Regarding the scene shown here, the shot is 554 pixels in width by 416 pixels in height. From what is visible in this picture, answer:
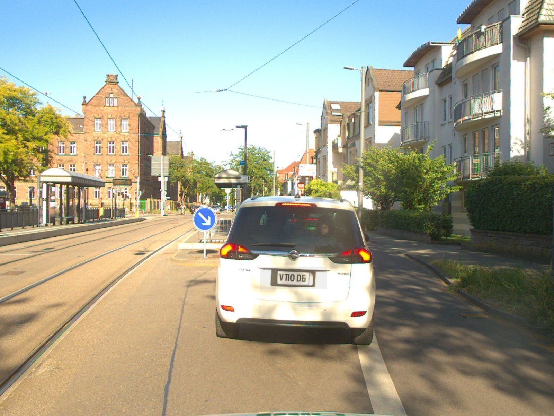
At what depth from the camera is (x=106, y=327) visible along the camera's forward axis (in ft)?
23.0

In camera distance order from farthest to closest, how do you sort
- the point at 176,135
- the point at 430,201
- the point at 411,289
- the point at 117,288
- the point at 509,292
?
1. the point at 176,135
2. the point at 430,201
3. the point at 411,289
4. the point at 117,288
5. the point at 509,292

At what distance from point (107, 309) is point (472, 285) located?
659 cm

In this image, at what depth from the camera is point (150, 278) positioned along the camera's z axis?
1179 centimetres

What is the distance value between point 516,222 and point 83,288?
40.1ft

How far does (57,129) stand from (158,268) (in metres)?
48.0

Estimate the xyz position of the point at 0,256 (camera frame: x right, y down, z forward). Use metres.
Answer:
(-8.23, 1.37, 16.56)

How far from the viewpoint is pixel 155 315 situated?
781 cm

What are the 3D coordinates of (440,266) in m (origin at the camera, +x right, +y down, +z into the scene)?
(4.21, 1.42, 14.43)

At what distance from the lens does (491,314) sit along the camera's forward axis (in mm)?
8758

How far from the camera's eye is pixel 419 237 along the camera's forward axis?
973 inches

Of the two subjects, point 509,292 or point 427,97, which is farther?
point 427,97

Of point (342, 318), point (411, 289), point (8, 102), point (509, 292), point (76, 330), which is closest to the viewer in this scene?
point (342, 318)

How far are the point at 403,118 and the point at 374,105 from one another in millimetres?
9531

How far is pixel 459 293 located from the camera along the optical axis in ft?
35.5

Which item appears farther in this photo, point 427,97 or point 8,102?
point 8,102

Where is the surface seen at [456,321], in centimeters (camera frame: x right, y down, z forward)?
(254, 153, 794)

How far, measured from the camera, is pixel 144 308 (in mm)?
8423

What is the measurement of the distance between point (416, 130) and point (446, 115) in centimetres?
456

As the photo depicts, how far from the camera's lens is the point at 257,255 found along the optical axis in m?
5.93

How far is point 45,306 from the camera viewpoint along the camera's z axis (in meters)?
8.39

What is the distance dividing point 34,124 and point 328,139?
32580 millimetres
